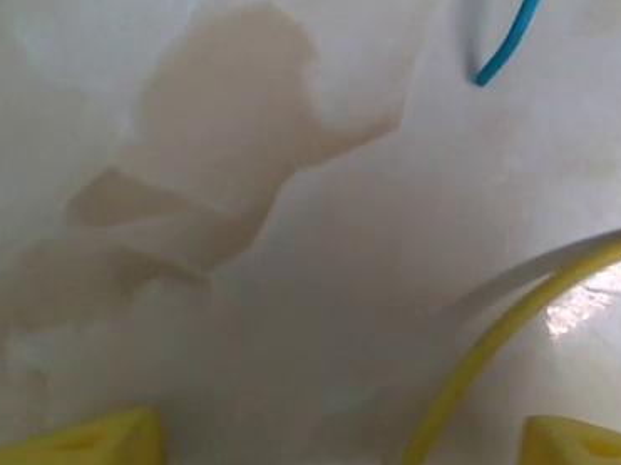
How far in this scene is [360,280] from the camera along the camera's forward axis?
9.5 centimetres

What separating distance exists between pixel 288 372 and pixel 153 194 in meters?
0.03

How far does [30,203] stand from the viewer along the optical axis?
9.0 cm

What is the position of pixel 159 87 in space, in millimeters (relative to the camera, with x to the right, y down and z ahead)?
(-20, -19, 87)

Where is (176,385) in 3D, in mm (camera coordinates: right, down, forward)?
(-19, 22, 97)

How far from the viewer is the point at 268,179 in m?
0.09

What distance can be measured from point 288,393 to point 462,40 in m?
0.06

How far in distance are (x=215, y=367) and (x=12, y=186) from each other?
0.122 ft

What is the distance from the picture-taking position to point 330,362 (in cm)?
9.7

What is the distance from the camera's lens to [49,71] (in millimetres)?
86

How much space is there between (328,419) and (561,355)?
0.04 metres

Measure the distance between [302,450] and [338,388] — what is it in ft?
0.04

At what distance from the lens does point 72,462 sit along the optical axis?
0.08m

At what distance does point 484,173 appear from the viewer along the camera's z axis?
0.09 meters

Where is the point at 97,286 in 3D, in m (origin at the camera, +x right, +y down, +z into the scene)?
(-0.029, 0.007, 0.093)

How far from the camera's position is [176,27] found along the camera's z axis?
0.09m

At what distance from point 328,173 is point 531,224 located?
3.0 cm

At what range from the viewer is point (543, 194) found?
3.68 inches
